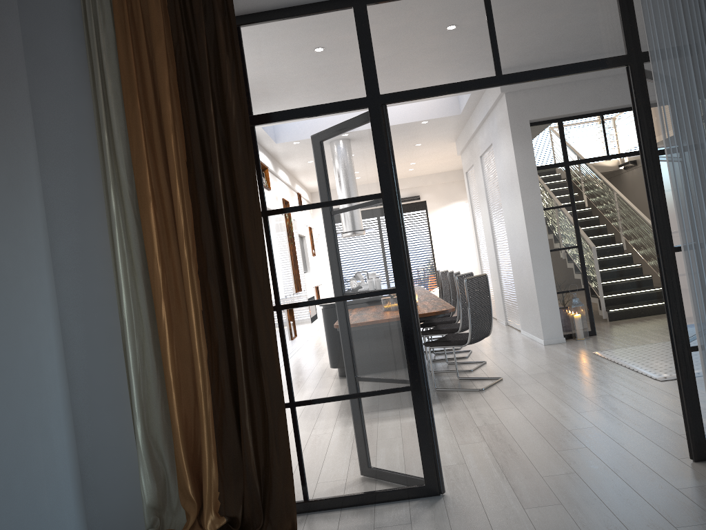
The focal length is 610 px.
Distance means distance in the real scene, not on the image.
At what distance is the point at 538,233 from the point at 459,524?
5.04 meters

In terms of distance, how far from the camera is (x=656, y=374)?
5025 millimetres

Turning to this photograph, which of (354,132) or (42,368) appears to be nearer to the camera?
(42,368)

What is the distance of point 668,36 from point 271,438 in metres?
2.70

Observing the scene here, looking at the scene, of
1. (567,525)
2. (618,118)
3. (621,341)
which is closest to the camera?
(567,525)

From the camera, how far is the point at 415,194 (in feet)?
51.8

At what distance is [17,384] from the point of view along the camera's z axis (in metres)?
2.71

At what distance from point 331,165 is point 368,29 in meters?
0.76

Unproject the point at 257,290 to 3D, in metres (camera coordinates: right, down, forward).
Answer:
(-0.45, 0.20, 2.91)

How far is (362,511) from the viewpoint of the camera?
125 inches

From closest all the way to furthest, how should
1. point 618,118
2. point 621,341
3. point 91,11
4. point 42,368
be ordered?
1. point 42,368
2. point 91,11
3. point 621,341
4. point 618,118

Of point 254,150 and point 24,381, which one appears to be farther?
point 254,150

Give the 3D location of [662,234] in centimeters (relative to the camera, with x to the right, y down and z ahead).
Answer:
(161, -7, 319)

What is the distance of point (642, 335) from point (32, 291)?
637 cm

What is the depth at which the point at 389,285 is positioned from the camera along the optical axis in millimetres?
3266

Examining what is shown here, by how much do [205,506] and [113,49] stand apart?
7.52 feet

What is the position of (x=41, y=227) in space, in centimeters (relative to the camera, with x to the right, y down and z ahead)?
(-158, -11, 309)

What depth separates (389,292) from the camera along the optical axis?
10.7 feet

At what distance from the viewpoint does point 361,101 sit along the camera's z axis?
129 inches

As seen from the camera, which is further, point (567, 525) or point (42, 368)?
point (42, 368)

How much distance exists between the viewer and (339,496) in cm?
325

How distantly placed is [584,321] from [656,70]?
15.9 ft

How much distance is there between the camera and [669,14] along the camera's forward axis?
2.96 meters
